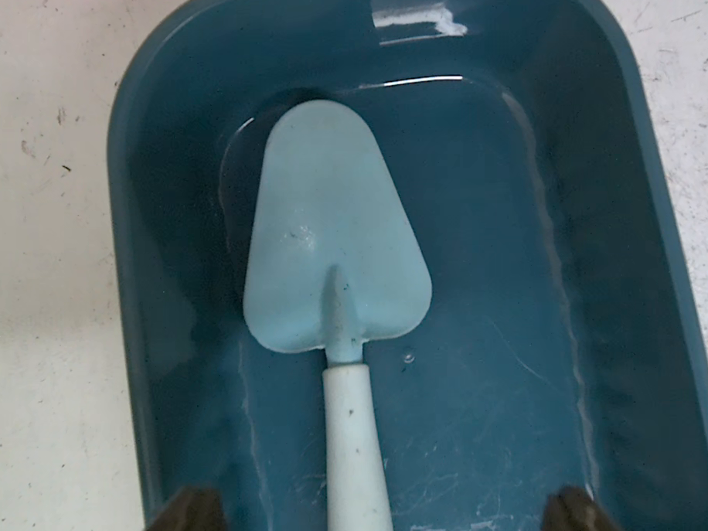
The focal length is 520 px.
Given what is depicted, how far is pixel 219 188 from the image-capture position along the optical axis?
216 millimetres

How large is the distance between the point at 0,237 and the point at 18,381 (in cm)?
5.5

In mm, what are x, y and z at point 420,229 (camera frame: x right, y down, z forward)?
(29, -15, 215)

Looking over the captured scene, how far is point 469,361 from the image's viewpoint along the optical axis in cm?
21.4

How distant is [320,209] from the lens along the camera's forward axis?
0.674 ft

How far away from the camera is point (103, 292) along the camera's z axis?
0.220 metres

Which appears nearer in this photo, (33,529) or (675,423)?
(675,423)

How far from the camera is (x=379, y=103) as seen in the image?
0.217 metres

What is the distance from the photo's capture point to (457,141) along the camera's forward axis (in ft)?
0.708

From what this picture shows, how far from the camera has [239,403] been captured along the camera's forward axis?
21.3 centimetres

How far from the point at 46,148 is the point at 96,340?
78mm

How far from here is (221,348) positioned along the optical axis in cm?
21.0

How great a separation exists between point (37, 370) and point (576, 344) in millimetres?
218

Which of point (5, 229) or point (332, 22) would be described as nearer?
point (332, 22)

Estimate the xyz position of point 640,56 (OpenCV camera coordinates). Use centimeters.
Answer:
(13.0, -8.9, 21.9)

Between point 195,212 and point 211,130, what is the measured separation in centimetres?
3.0

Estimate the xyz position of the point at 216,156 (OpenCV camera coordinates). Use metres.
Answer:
(-0.056, -0.043, 0.212)

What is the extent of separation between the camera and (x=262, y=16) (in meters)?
0.166

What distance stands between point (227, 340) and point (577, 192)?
0.481 ft

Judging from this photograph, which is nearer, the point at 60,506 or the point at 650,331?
the point at 650,331

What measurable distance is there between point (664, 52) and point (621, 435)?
0.157m
